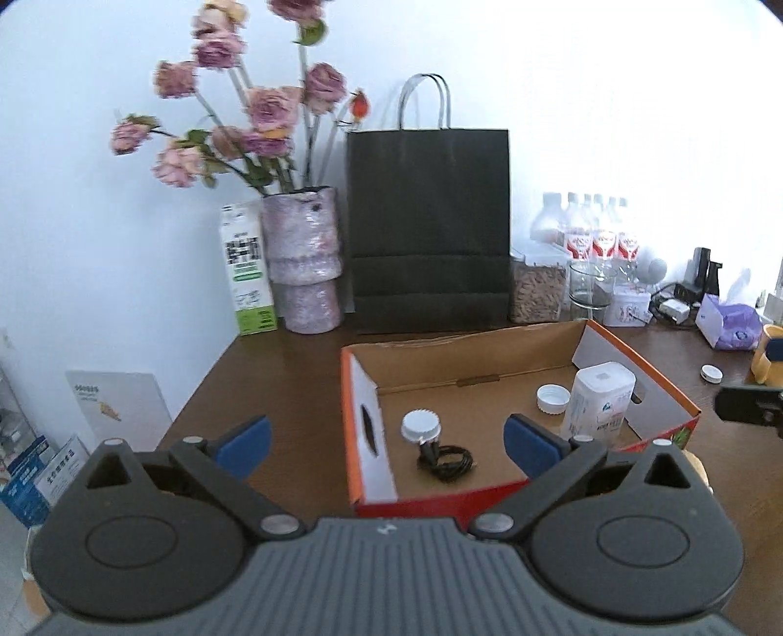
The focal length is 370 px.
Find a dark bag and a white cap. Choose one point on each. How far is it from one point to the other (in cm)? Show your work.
Dark bag: pixel (428, 195), depth ≈ 52.8 cm
White cap: pixel (420, 424), depth ≈ 36.8 cm
Offset across the image ≈ 30.3 cm
Depth offset = 52.8 - 36.8 = 16.0 cm
Distance = √(offset across the image² + depth offset²) = √(30.3² + 16.0²) = 34.3 cm
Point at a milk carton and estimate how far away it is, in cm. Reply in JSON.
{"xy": [240, 224], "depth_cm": 56.3}
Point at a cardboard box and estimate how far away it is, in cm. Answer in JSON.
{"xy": [474, 380], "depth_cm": 45.4}
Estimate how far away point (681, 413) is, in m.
0.27
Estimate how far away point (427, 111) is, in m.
0.56
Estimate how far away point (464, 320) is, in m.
0.60
